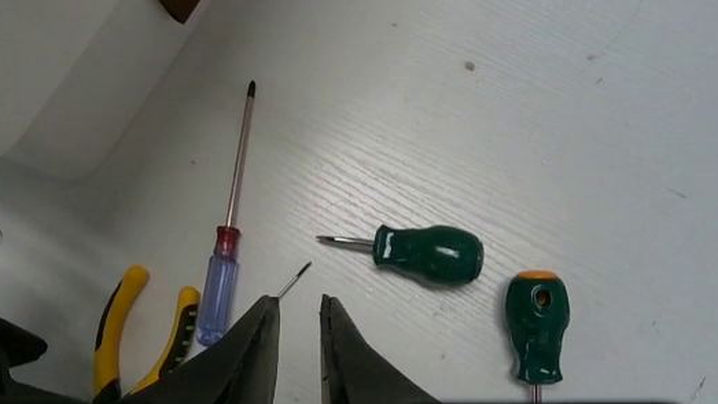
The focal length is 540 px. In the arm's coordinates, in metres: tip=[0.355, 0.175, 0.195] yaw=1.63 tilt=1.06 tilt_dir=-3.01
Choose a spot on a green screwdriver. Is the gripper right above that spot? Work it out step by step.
Green screwdriver: at (536, 303)
Spot straight below the gripper: (350, 326)
Error right in the picture ~ 0.102 m
Error up in the picture ~ 0.012 m
Picture right, in the arm's axes = (cos(yaw), sin(yaw)) = (cos(1.63), sin(1.63)) = (-0.059, 0.998)
Picture up, in the arm's axes = (-sin(yaw), cos(yaw)) = (-0.998, -0.059)
Move = error right * picture right + error up * picture up = 0.102 * (-0.059, 0.998) + 0.012 * (-0.998, -0.059) = (-0.018, 0.101) m
Goal = tip + move = (0.355, 0.175) + (-0.018, 0.101) = (0.337, 0.276) m
Length of the move = sqrt((-0.018)**2 + 0.101**2) = 0.103 m
Lined up (within 0.02 m)? 0.103 >= 0.02, so no
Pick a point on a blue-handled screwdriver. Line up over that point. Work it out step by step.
Blue-handled screwdriver: at (213, 323)
Spot straight below the gripper: (350, 326)
Error right in the picture ~ -0.081 m
Error up in the picture ~ 0.001 m
Picture right, in the arm's axes = (cos(yaw), sin(yaw)) = (cos(1.63), sin(1.63)) = (-0.059, 0.998)
Picture up, in the arm's axes = (-sin(yaw), cos(yaw)) = (-0.998, -0.059)
Move = error right * picture right + error up * picture up = -0.081 * (-0.059, 0.998) + 0.001 * (-0.998, -0.059) = (0.004, -0.081) m
Goal = tip + move = (0.355, 0.175) + (0.004, -0.081) = (0.359, 0.094) m
Length of the move = sqrt(0.004**2 + (-0.081)**2) = 0.081 m
Lined up before moving (within 0.02 m)? 0.081 >= 0.02, so no
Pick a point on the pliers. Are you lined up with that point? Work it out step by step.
Pliers: at (106, 362)
Spot straight below the gripper: (350, 326)
Error right in the picture ~ -0.150 m
Error up in the picture ~ -0.023 m
Picture right, in the arm's axes = (cos(yaw), sin(yaw)) = (cos(1.63), sin(1.63)) = (-0.059, 0.998)
Picture up, in the arm's axes = (-sin(yaw), cos(yaw)) = (-0.998, -0.059)
Move = error right * picture right + error up * picture up = -0.150 * (-0.059, 0.998) + (-0.023) * (-0.998, -0.059) = (0.032, -0.148) m
Goal = tip + move = (0.355, 0.175) + (0.032, -0.148) = (0.387, 0.027) m
Length of the move = sqrt(0.032**2 + (-0.148)**2) = 0.151 m
Lined up (within 0.02 m)? 0.151 >= 0.02, so no
